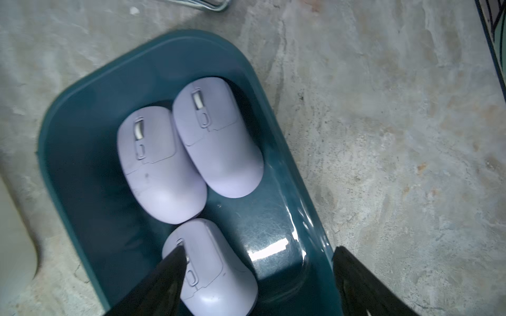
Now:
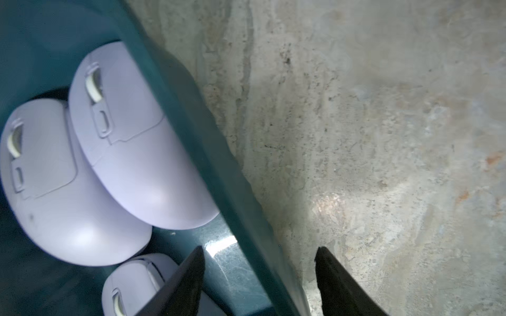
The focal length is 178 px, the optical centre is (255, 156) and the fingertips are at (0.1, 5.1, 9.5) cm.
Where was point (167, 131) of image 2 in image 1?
[240, 126]
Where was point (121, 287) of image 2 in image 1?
[185, 237]
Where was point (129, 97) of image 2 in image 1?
[220, 107]
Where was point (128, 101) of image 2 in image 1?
[219, 110]
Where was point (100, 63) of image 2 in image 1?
[201, 87]
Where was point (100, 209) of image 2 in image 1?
[182, 178]
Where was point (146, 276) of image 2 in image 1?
[204, 230]
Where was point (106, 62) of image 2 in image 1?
[206, 87]
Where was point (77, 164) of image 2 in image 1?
[176, 146]
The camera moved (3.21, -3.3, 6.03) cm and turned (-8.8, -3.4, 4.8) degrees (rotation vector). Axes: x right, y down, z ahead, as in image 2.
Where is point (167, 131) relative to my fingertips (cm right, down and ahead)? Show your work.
Match in image 1: (240, 126)
Lens distortion: small
With the camera's turn undone = (240, 126) rotated by (8.8, 3.4, -4.8) degrees = (247, 98)
Parallax in x = 247 − 167 = 80 px
Pixels from centre = 247 − 255 = -8 px
Depth = (focal length × move right − pixels from centre × move ahead) ÷ parallax = (178 × 3.21 − (-8) × 6.03) ÷ 80 = (571.38 − (-48.24)) ÷ 80 = 619.62 ÷ 80 = 7.7 cm
Right of the camera = (x − centre x) × depth ÷ focal length = (167 − 255) × 7.7 ÷ 178 = -3.8 cm
Down from the camera = (y − centre y) × depth ÷ focal length = (131 − 156) × 7.7 ÷ 178 = -1.1 cm
From the fingertips = (right, down, depth) − fingertips = (-3.8, -1.1, 7.7) − (0.1, 5.1, 9.5) = (-3.9, -6.2, -1.8) cm
Between the fingers? no
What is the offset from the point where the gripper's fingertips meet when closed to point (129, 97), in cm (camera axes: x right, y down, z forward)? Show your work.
Match in image 1: (220, 107)
Lens distortion: small
With the camera's turn undone = (220, 107) rotated by (8.8, 3.4, -4.8) degrees = (224, 80)
Parallax in x = 224 − 129 = 95 px
Pixels from centre = 224 − 255 = -31 px
Depth = (focal length × move right − pixels from centre × move ahead) ÷ parallax = (178 × 3.21 − (-31) × 6.03) ÷ 95 = (571.38 − (-186.93)) ÷ 95 = 758.31 ÷ 95 = 8.0 cm
Right of the camera ≈ -5.7 cm
Down from the camera ≈ -2.5 cm
From the fingertips = (right, down, depth) − fingertips = (-5.7, -2.5, 8.0) − (0.1, 5.1, 9.5) = (-5.8, -7.6, -1.5) cm
Between the fingers? no
